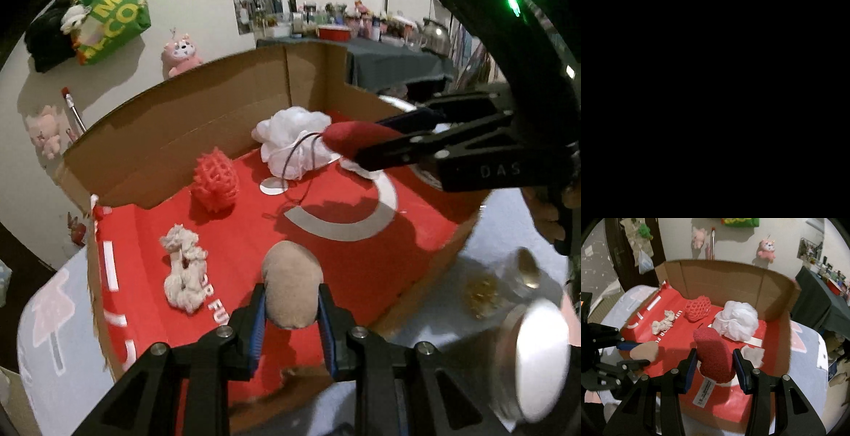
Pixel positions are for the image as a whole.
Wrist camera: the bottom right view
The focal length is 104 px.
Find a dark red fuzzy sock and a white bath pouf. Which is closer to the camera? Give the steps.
Dark red fuzzy sock: at (714, 355), depth ≈ 10.3 cm
White bath pouf: at (737, 324), depth ≈ 19.6 cm
Comparison: 10.3 < 19.6
Closer to the camera: dark red fuzzy sock
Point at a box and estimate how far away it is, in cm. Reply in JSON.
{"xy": [724, 277], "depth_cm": 22.0}
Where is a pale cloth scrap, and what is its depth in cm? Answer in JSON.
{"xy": [752, 355], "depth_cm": 19.2}
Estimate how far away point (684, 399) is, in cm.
14.9
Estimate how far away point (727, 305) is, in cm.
22.3
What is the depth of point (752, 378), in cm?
7.0
